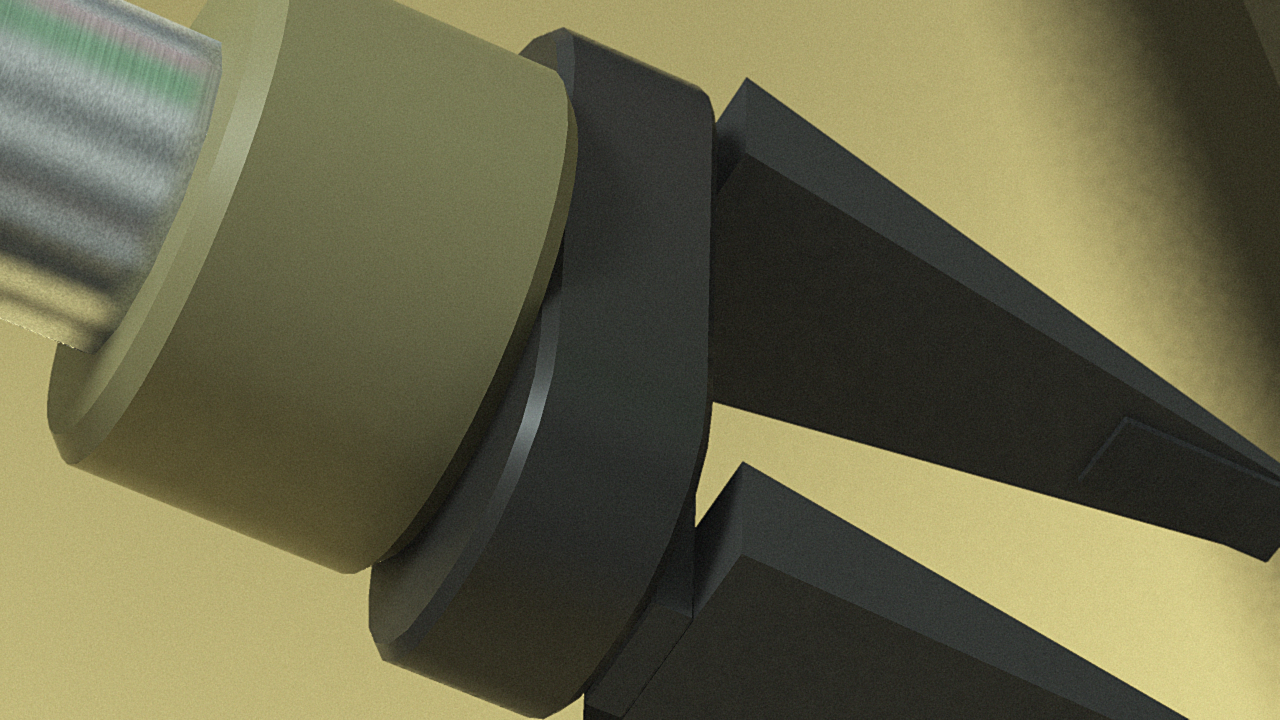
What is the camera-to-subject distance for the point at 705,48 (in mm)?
889

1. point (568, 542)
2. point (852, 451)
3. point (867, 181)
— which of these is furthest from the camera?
point (852, 451)

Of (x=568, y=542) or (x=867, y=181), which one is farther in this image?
(x=867, y=181)

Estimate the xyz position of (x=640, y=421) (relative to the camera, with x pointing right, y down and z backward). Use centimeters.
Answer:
(0.0, 0.8, -59.3)

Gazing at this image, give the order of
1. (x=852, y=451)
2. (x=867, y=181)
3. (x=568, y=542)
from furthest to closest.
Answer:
(x=852, y=451), (x=867, y=181), (x=568, y=542)

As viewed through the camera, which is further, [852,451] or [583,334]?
[852,451]

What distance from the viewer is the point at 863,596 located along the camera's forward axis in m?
0.600

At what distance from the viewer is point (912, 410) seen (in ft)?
2.237

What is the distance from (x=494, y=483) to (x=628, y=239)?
0.045 meters

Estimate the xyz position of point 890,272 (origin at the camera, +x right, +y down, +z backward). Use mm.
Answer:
(35, -12, -666)

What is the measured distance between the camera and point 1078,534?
2.675ft

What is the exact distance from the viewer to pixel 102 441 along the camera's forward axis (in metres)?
0.602

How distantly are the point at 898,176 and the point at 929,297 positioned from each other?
7.92 inches

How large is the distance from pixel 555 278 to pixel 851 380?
0.283 feet

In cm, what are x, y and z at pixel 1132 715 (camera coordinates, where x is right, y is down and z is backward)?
(6.4, 4.6, -62.1)

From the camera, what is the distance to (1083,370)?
0.677 metres

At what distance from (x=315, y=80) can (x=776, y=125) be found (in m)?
0.092

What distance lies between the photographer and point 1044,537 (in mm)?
815

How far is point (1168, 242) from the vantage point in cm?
85.8

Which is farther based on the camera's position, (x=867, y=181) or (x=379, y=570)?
(x=867, y=181)

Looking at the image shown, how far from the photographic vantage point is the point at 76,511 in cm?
82.0

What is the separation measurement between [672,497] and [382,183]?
0.053m

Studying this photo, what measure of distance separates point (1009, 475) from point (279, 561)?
0.557 ft
